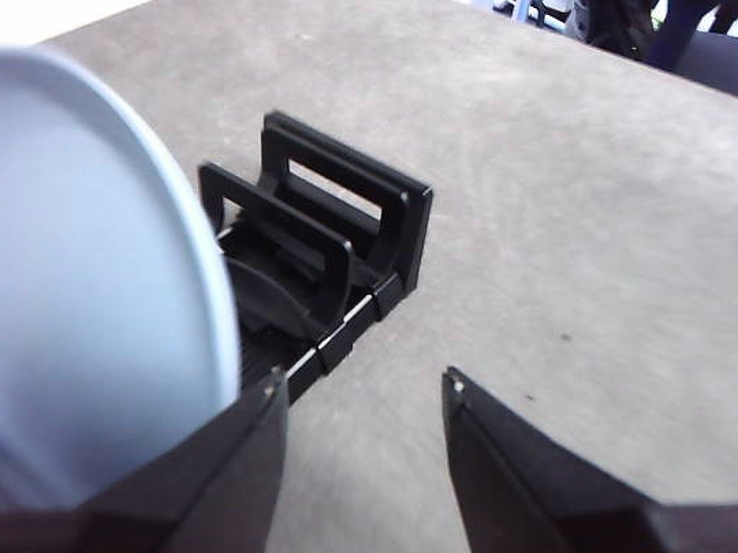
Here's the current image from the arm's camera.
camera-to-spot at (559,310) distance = 38.3 cm
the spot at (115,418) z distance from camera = 22.2 cm
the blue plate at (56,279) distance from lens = 23.5 cm
